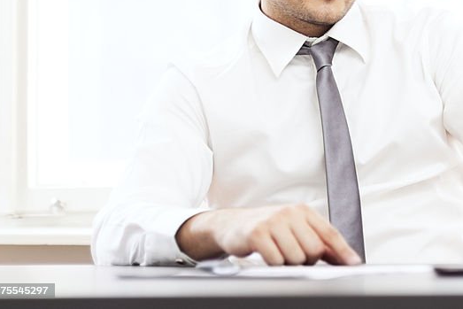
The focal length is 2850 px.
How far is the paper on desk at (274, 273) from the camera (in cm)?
302.0
